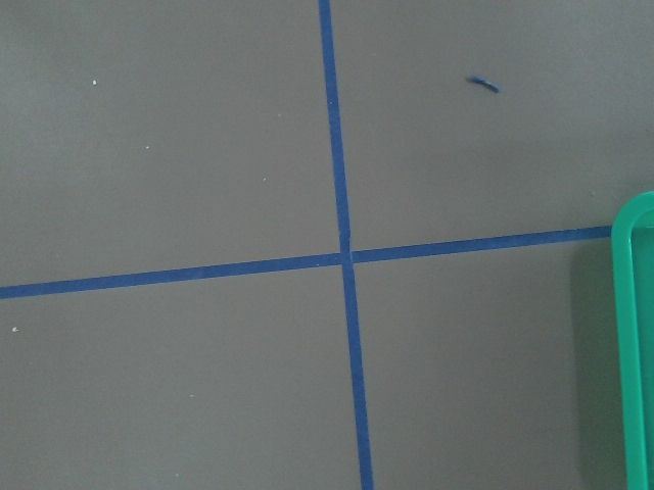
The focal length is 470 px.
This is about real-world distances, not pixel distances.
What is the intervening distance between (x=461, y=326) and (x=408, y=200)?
11.2 cm

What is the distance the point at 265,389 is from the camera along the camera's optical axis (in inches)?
15.39

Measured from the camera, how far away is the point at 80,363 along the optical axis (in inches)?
15.62

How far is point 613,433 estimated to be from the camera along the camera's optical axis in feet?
1.25

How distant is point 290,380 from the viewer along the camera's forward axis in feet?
1.28

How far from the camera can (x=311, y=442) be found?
38.7cm

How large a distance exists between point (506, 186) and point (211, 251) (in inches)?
9.97

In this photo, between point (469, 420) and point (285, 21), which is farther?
point (285, 21)

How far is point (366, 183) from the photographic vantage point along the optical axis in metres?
0.40

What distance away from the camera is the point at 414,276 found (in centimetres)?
39.3

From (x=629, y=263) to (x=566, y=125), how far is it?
12.6 cm

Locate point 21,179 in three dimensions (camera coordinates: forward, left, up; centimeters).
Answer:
(40.9, 26.4, 5.9)

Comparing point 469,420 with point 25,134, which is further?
point 25,134

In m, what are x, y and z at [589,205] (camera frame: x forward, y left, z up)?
(0.392, -0.217, 0.034)

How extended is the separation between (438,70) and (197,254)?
257 millimetres

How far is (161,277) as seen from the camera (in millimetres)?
400

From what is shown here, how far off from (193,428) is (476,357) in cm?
23.9

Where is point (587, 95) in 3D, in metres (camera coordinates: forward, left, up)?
(0.399, -0.219, 0.128)

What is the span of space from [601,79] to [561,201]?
0.365 feet

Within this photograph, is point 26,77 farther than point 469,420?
Yes

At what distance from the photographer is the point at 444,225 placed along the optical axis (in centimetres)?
39.5
